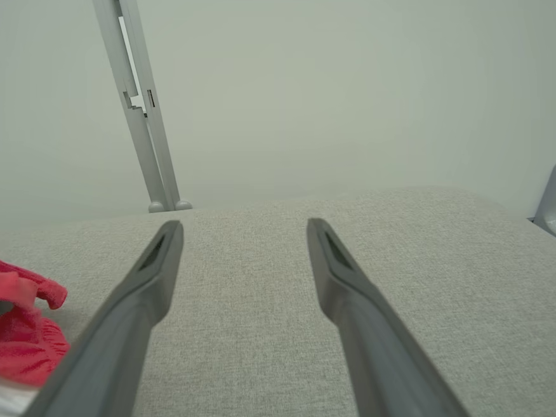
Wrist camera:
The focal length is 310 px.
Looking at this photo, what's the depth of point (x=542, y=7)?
63.4 centimeters
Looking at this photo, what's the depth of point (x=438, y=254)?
33.0 centimeters
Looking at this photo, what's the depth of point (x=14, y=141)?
62.5 centimeters
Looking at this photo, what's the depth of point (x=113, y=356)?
5.8 centimeters
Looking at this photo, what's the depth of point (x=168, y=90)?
61.6 centimeters
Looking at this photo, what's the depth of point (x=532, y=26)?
65.0 centimeters
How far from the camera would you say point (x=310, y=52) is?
61.7 centimeters
